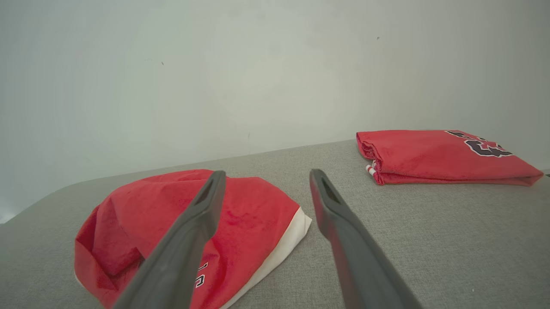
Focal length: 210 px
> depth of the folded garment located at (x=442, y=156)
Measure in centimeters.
Approximately 29.4 cm
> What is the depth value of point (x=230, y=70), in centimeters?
Approximately 56.7 cm
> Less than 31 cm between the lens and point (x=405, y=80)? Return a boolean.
False
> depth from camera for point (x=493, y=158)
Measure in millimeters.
Approximately 281 mm
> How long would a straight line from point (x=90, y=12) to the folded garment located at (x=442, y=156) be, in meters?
Approximately 0.861 m
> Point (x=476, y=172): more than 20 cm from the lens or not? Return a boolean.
True
